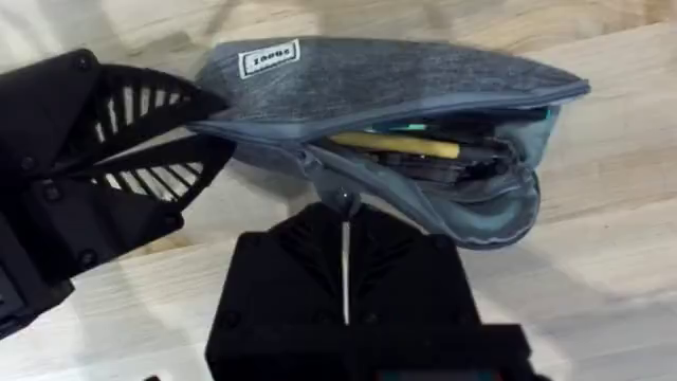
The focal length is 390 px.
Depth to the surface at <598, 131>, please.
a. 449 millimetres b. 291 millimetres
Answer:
b.
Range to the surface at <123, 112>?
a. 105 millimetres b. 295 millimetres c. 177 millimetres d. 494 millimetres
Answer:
c.
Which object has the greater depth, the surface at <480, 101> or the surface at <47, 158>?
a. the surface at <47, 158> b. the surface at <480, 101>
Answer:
b.
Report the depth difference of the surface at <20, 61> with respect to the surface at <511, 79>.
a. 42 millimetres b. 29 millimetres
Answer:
a.
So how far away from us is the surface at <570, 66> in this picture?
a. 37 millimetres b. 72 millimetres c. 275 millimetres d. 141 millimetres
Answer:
c.
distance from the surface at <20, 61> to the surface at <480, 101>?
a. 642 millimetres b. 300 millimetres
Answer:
b.
